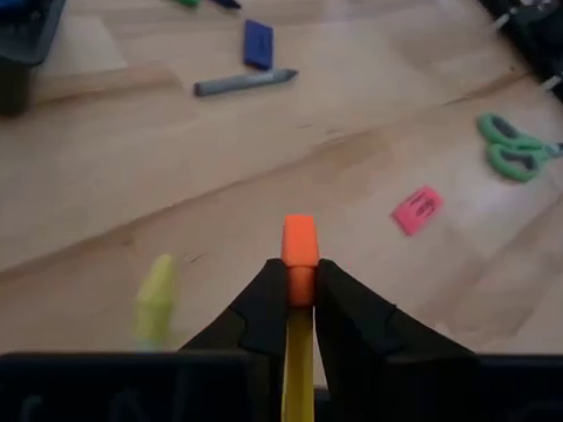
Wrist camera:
Which of the surface at (517, 254) and the grey stick at (242, 81) is at the front, depth-wise? -> the grey stick at (242, 81)
Checking: how far is the blue eraser at (257, 43) from my camera right now? -> 0.280 meters
How far into the scene is the surface at (465, 147), counting from the camera? -> 0.363 meters
Tell me the distance from the viewpoint to the surface at (377, 157). -> 0.296 meters
From the camera, how far is the surface at (334, 103)? -> 0.301 meters
